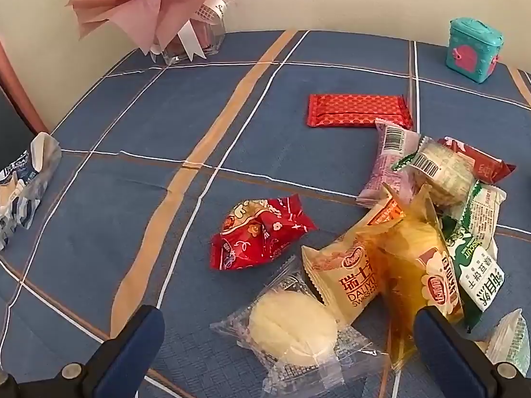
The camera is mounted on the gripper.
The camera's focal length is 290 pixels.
How wide is the crumpled red pack seen at (258,237), so I know how far to open the claw? Tell me briefly.

Close to 1.9 inches.

Measure how far the flat red bar seen at (358,110) and the yellow pack seen at (421,273) are from each other. Tell me briefly.

Roughly 8.7 inches in a straight line.

Distance, the small teal box seen at (473,43) to the crumpled red pack seen at (258,237)? Tell me briefly.

Around 16.2 inches, point to point.

What does the crumpled red pack seen at (258,237) measure lengthwise? Tell me briefly.

My estimate is 3.1 inches.

